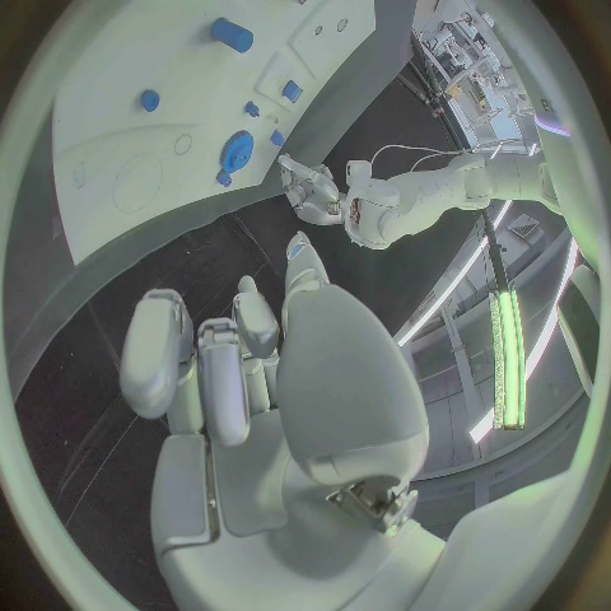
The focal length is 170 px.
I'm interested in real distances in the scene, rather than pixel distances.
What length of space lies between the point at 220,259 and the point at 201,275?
129 millimetres

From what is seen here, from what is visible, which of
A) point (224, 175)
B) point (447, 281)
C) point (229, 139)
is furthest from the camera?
point (447, 281)

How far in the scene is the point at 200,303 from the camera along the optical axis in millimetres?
715

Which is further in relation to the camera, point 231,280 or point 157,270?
point 231,280

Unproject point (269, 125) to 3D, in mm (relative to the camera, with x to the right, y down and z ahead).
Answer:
(-53, -251, 233)

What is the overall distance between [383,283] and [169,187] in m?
1.17

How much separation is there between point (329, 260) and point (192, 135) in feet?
3.20

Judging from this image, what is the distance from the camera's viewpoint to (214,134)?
16.3cm

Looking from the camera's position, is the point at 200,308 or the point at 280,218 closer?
the point at 200,308

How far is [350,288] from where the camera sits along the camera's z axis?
3.643 ft

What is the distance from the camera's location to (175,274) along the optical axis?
66.8 centimetres

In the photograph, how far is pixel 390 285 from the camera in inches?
42.46

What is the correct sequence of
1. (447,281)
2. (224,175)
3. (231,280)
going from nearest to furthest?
(224,175), (231,280), (447,281)

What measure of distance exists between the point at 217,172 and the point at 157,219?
11.1cm

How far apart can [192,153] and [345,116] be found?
51.4 cm

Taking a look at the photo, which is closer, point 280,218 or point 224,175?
point 224,175

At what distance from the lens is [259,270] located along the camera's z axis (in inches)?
37.97

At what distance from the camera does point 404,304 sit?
111.6cm

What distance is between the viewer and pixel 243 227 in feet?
3.16

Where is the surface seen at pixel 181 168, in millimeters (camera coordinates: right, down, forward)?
(-150, -139, 159)

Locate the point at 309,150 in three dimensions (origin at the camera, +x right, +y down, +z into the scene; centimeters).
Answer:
(3.2, -39.3, 46.0)

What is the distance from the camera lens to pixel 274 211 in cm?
93.8

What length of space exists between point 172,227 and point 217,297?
22.91 inches
